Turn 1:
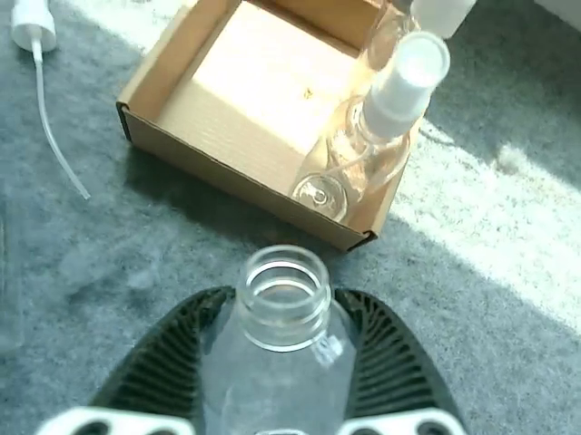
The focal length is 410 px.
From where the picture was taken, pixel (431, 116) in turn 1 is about 307 millimeters away.
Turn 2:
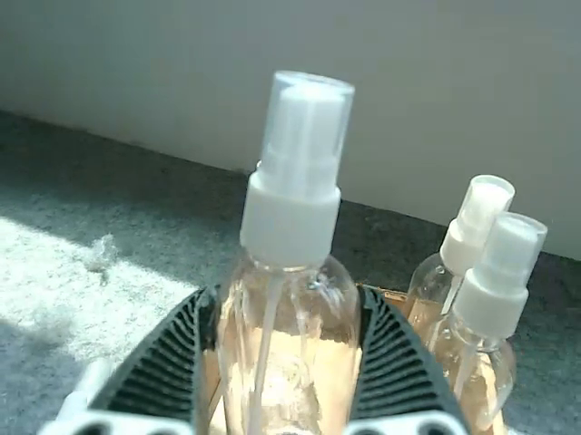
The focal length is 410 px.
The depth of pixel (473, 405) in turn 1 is 245 millimeters.
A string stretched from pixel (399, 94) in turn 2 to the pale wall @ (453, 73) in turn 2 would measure 43 millimeters.
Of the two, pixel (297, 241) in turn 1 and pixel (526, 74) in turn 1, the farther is pixel (526, 74) in turn 1.
